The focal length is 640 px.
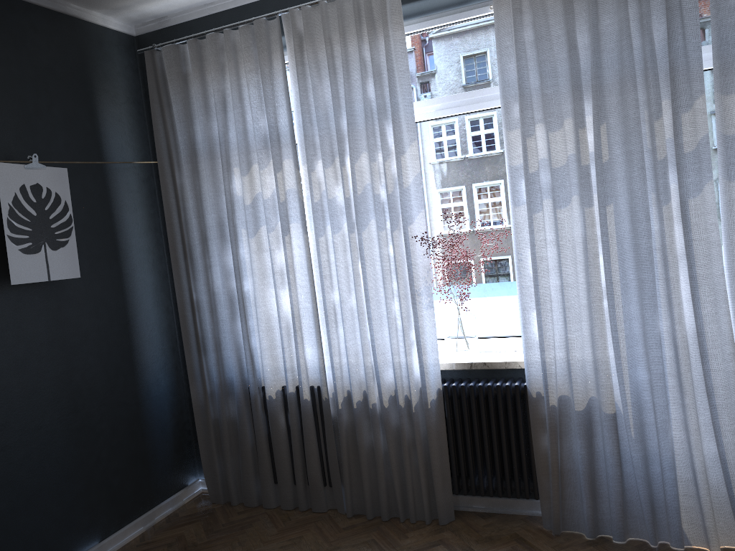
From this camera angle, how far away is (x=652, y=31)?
2689 millimetres

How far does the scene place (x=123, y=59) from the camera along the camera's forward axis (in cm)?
386

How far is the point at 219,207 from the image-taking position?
3.69 metres

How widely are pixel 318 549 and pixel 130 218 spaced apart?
219 centimetres

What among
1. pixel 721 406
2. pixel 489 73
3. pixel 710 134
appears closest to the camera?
pixel 721 406

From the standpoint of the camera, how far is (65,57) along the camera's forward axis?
3.46m

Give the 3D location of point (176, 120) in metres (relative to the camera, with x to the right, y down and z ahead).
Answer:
(-1.11, -0.96, 3.70)

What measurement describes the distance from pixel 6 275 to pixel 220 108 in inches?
55.6

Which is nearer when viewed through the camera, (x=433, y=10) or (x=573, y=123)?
(x=573, y=123)

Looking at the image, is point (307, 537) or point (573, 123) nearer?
point (573, 123)

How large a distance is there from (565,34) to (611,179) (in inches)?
26.8

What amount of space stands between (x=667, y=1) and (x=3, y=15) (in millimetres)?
3082

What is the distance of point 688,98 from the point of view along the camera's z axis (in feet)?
8.75

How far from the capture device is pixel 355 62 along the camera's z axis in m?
3.26

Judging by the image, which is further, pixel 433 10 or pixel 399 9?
pixel 433 10

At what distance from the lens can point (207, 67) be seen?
11.9 feet

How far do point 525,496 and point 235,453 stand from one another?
1752 mm

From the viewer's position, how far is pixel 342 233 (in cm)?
338

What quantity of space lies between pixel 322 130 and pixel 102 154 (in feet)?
4.37

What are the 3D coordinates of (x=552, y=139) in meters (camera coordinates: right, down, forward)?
(0.84, -0.66, 2.89)

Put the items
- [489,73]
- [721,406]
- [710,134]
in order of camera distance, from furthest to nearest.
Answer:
1. [489,73]
2. [710,134]
3. [721,406]

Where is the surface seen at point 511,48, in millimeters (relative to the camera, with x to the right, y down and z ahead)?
(668, -1102, 2954)

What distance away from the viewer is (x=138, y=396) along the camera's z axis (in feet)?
12.4
